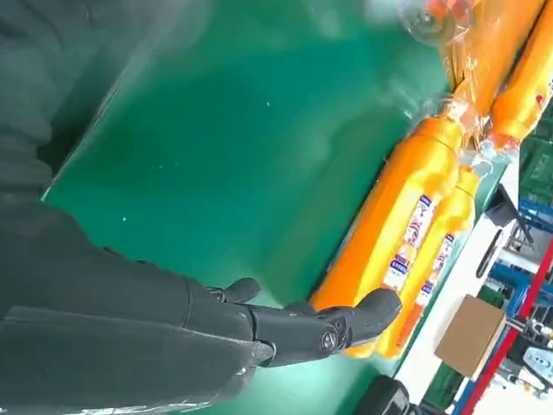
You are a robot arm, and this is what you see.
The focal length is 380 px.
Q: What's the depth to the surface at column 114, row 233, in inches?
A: 8.4 inches.
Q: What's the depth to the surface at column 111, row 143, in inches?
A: 7.6 inches.
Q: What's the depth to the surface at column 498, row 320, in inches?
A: 40.1 inches.
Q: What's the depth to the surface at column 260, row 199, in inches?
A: 11.4 inches.
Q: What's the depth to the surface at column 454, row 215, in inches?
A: 17.6 inches.
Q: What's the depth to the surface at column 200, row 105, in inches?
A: 8.6 inches.
